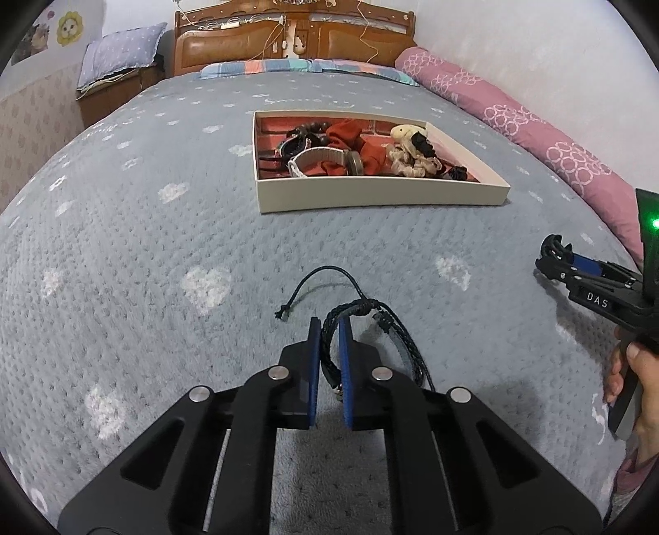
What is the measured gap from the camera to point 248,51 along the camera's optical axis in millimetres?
1176

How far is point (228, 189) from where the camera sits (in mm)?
248

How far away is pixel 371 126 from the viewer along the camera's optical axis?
1.346 ft

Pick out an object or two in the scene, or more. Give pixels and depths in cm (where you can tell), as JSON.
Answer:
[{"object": "black braided cord bracelet", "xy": [408, 348]}, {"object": "pillow", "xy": [120, 58]}, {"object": "cream tray", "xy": [383, 196], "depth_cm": 24.0}, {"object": "wooden headboard", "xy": [297, 41]}]

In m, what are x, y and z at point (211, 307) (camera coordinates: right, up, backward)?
(-0.079, -0.030, -0.156)

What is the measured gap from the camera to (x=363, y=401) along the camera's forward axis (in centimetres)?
6.8

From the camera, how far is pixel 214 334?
0.14m

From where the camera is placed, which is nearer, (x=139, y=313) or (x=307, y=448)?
(x=307, y=448)

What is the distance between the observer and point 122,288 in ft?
0.49

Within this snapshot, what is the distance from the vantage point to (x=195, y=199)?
9.13 inches

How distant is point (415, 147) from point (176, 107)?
660 millimetres

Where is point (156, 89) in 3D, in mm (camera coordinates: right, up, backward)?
(-890, 888, -848)

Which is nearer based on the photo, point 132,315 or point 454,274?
point 132,315

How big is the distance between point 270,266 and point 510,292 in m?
0.21

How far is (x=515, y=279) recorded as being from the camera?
0.672 ft

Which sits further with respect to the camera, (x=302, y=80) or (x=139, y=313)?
(x=302, y=80)

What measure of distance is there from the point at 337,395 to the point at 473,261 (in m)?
0.18

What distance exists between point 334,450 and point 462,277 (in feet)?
0.55
